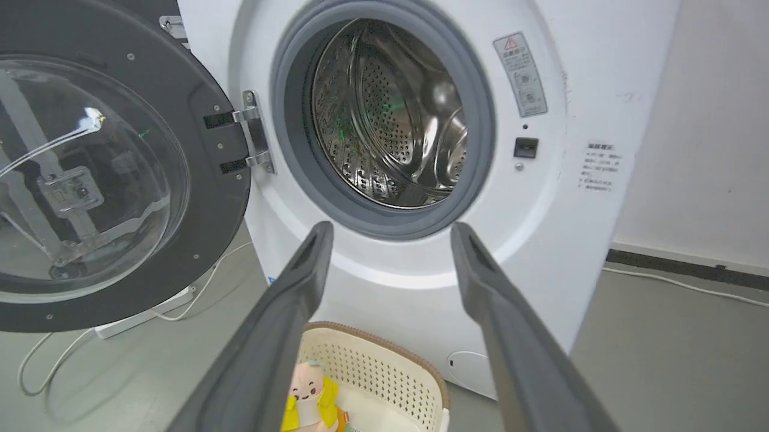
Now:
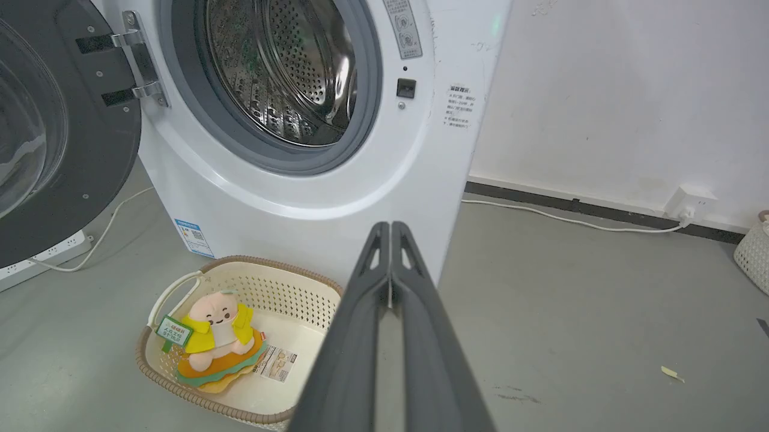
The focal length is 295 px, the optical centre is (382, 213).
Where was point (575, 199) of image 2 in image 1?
[720, 266]
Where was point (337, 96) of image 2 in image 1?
[424, 155]
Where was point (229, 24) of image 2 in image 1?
[331, 97]
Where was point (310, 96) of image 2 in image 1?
[397, 157]
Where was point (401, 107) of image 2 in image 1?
[519, 168]
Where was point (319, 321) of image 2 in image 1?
[408, 407]
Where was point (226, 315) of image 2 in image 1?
[312, 391]
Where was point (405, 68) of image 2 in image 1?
[525, 126]
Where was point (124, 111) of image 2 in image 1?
[236, 179]
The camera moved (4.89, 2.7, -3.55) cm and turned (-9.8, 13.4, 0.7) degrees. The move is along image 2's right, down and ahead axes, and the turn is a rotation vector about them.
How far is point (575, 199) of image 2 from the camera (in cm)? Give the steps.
Same point in image 1: (720, 266)
Lens distortion: too large to triangulate
Depth ≈ 90.6 cm
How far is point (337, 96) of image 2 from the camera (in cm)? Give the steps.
Same point in image 1: (424, 155)
Lens distortion: small
Without the rotation = (424, 155) rotated by (9.8, -13.4, -0.7) degrees = (354, 100)
Shift in x = 354 - 337 = 17 px
Pixels from centre = 354 - 382 = -28 px
Depth = (focal length * move right - pixels from centre * move ahead) / shift = (295 * 4.89 - (-28) * (-3.55)) / 17 = (1442.55 - 99.4) / 17 = 1343.15 / 17 = 79.0 cm
